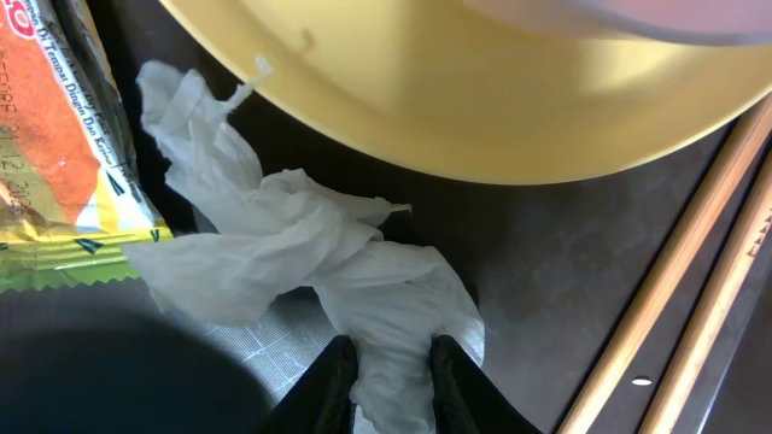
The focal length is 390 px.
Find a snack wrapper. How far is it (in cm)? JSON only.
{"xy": [76, 209], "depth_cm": 8.5}
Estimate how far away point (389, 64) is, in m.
0.09
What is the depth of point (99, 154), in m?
0.08
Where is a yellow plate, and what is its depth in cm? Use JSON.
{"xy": [475, 101], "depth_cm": 9.7}
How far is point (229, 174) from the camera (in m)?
0.08
